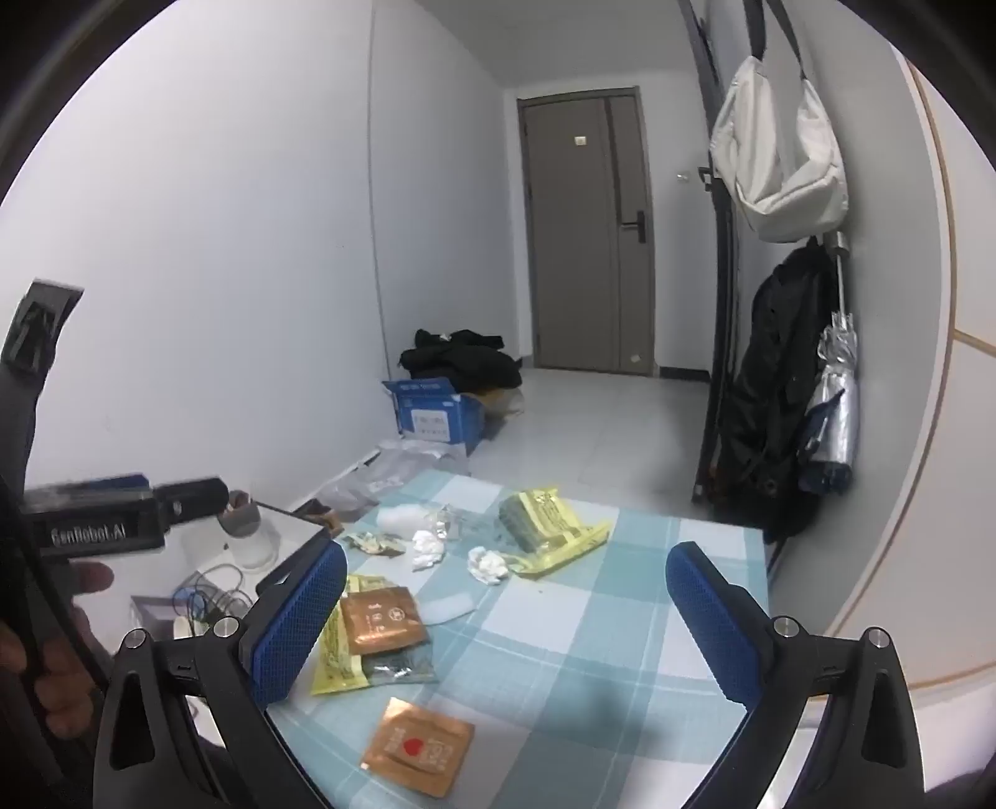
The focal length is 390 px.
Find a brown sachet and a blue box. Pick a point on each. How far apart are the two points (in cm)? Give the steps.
Brown sachet: at (381, 619), depth ~ 27.1 cm
Blue box: at (430, 411), depth ~ 145.3 cm
Difference in the image plane ~ 29.6 cm
Depth difference = 145.3 - 27.1 = 118.2 cm
Total distance = sqrt(difference in the image plane**2 + depth difference**2) = sqrt(29.6**2 + 118.2**2) = 121.8 cm
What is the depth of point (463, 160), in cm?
170.9
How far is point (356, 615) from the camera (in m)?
0.269
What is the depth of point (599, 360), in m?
2.564
